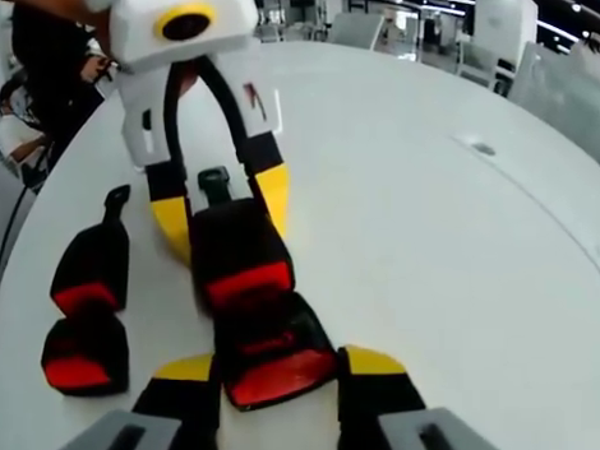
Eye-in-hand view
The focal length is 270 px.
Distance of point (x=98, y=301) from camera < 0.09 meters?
No

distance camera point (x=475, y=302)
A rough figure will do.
Looks like 0.15 meters.

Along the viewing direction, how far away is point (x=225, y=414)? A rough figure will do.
I'd estimate 0.10 meters.

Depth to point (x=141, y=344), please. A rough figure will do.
It's roughly 0.12 meters from the lens.

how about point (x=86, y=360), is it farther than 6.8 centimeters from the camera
Yes

